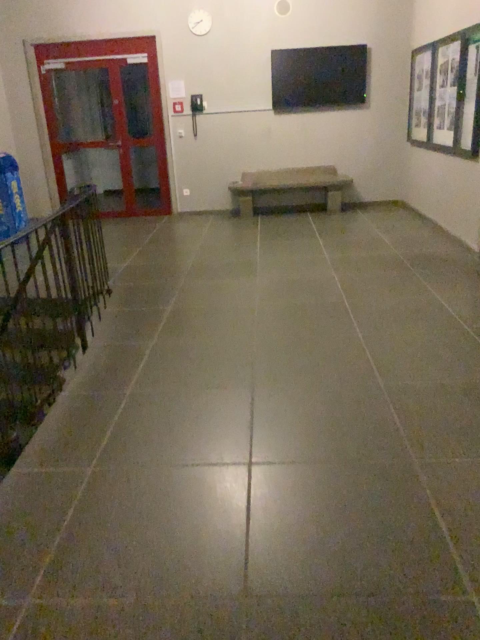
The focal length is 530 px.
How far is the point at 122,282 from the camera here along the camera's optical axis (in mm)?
4727

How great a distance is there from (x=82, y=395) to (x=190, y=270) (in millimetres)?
2259

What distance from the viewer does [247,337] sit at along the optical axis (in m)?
3.51

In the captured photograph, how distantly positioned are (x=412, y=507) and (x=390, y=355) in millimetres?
1317

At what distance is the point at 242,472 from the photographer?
220 cm

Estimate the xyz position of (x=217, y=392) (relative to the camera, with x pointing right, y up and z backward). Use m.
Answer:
(-0.11, -0.42, -2.85)

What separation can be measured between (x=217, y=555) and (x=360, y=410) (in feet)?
3.58

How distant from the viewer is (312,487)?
2.09 m

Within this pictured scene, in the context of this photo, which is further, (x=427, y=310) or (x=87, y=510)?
(x=427, y=310)

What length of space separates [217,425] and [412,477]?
91 cm

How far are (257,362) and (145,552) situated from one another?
1491 millimetres

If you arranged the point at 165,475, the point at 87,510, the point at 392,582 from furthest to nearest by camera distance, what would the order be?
the point at 165,475 > the point at 87,510 > the point at 392,582

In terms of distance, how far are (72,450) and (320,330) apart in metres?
1.80

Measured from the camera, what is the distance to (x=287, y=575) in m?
1.71

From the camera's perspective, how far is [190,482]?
7.11ft

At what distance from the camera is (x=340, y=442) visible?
236 centimetres

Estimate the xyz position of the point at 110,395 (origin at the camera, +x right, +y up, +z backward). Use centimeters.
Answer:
(-70, -44, -289)

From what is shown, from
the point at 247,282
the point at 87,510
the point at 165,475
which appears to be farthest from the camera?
the point at 247,282

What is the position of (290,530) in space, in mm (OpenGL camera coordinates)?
(181, -770, -1893)

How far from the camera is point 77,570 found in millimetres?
1784

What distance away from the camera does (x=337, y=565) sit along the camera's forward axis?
1.74 m

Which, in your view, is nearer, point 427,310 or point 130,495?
point 130,495
